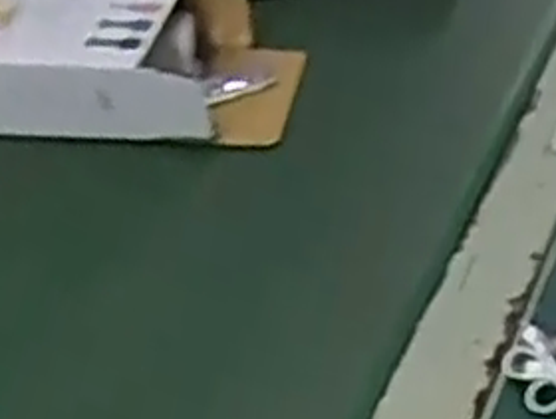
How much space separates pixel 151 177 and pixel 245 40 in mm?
106

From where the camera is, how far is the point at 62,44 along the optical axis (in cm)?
66.5

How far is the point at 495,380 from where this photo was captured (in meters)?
0.527

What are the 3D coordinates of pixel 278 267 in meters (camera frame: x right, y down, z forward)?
(0.001, 0.032, 0.725)

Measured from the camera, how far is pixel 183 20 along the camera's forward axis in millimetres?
717

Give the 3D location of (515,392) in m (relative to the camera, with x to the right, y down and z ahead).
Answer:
(0.097, 0.074, 0.523)

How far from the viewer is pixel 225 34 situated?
0.737 metres

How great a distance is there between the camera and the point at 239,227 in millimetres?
709

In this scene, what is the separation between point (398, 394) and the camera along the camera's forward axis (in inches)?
20.46

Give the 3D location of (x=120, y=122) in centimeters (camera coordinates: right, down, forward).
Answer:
(-8.3, -4.6, 67.3)

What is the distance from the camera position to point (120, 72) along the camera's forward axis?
64.4cm

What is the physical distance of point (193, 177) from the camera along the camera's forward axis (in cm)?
68.8

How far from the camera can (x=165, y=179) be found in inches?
27.21
